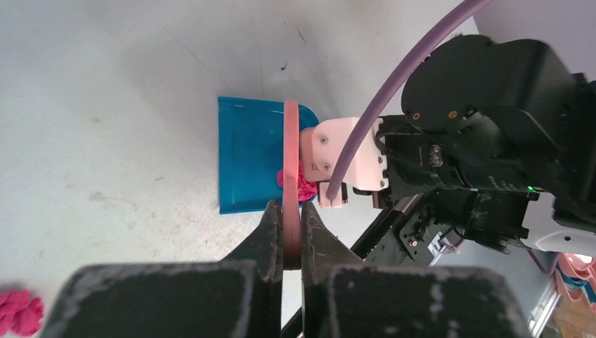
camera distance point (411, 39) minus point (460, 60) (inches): 11.6
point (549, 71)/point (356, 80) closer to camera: point (549, 71)
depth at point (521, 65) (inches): 5.2
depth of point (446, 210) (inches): 18.4
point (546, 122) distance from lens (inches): 5.4
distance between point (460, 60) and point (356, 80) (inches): 10.4
